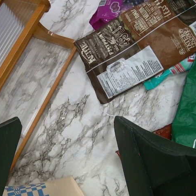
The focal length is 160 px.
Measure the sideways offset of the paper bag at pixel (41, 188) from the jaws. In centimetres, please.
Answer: 5.2 cm left
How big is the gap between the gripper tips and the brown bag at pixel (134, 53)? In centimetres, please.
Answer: 29.2 cm
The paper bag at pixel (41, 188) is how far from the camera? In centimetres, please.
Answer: 27.5 cm
